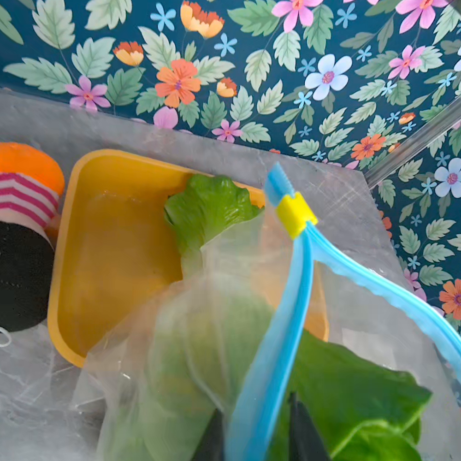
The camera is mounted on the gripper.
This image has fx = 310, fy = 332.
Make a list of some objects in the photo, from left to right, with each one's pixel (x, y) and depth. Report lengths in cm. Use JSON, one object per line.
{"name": "yellow plastic tray", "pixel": [116, 250], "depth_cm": 40.7}
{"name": "green leafy vegetable", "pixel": [208, 206], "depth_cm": 40.5}

